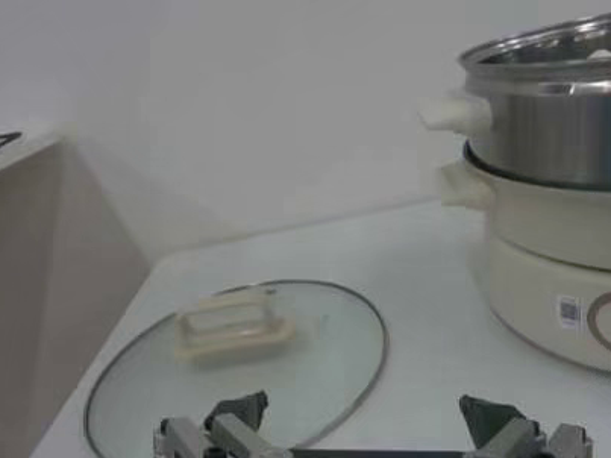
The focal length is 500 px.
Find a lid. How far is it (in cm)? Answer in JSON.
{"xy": [281, 337], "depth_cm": 45.9}
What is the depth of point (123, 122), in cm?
68.1
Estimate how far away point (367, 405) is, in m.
0.395
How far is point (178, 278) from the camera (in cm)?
67.1
